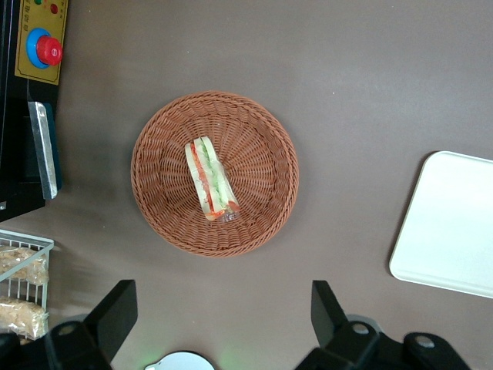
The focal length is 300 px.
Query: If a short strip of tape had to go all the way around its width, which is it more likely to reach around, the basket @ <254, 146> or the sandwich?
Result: The sandwich.
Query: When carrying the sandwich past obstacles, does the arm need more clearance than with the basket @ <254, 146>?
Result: No.
